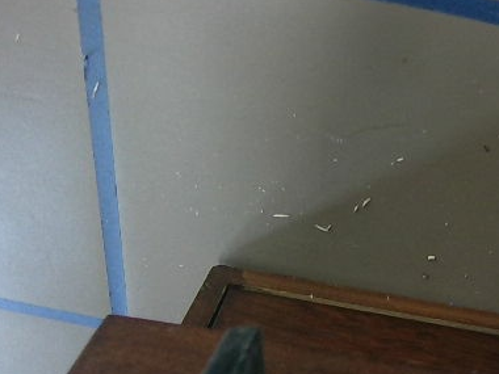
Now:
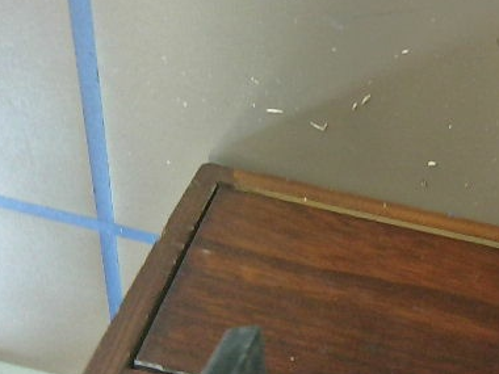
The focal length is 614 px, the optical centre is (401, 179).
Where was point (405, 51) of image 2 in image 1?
[400, 159]
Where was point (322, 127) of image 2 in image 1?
[326, 229]
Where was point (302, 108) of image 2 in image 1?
[307, 212]
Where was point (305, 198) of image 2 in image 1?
[311, 295]
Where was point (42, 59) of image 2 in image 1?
[65, 178]
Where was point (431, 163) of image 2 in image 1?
[430, 257]
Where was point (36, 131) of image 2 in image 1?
[57, 243]
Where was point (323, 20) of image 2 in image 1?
[324, 135]
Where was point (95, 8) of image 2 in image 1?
[114, 133]
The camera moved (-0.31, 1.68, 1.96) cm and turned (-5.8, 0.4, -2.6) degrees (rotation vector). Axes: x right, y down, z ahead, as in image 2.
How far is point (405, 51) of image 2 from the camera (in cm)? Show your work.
Same point in image 1: (400, 159)
Lens distortion: small
With the camera's turn undone = (400, 159) rotated by (5.8, -0.4, 2.6) degrees = (398, 96)
Parallax in y = 96 - 51 = 45 px
Pixels from centre = 96 - 179 = -83 px
Depth = (focal length * move down - pixels from centre * move ahead) / parallax = (614 * 1.68 - (-83) * 1.96) / 45 = (1031.52 - (-162.68)) / 45 = 1194.2 / 45 = 26.5 cm
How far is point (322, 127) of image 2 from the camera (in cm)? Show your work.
Same point in image 1: (326, 229)
Lens distortion: small
With the camera's turn undone = (326, 229) rotated by (5.8, -0.4, 2.6) degrees = (321, 163)
Parallax in y = 163 - 127 = 36 px
Pixels from centre = 163 - 179 = -16 px
Depth = (focal length * move down - pixels from centre * move ahead) / parallax = (614 * 1.68 - (-16) * 1.96) / 36 = (1031.52 - (-31.36)) / 36 = 1062.88 / 36 = 29.5 cm
